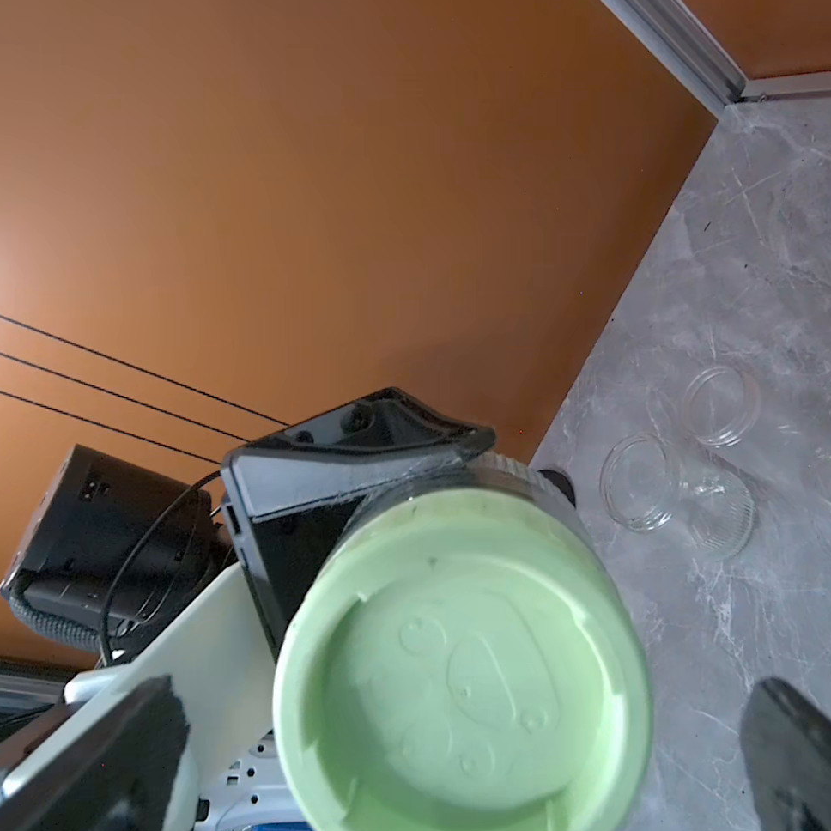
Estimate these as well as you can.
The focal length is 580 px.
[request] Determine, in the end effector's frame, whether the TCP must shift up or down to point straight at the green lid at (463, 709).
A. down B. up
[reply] A
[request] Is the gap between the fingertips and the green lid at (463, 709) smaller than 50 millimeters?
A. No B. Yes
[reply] B
